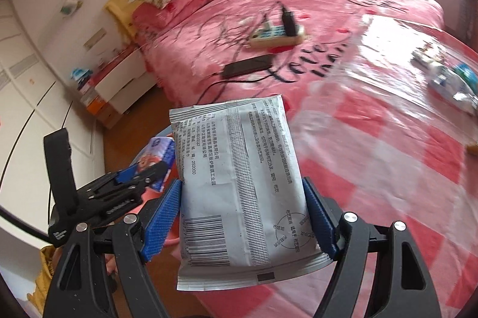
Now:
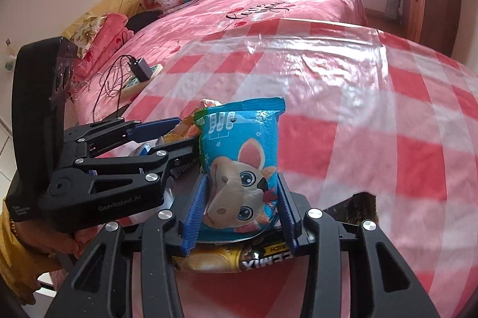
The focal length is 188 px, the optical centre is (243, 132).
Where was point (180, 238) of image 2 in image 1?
on the gripper
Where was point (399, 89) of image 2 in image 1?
out of view
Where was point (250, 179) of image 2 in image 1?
out of view
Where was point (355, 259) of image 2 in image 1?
on the gripper
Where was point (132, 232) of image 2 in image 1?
on the gripper
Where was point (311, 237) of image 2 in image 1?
on the gripper
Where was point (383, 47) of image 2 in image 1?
out of view
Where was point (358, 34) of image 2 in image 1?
out of view
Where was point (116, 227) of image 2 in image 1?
on the gripper
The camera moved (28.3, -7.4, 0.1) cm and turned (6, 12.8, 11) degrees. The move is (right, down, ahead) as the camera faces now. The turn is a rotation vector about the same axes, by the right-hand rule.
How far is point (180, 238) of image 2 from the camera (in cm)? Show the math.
Match in image 1: it moves with the camera, so can't triangulate
Depth by eye: about 6.3 cm
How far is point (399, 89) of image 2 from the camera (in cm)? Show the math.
Match in image 1: out of view, so can't triangulate
Depth by eye: about 14.6 cm
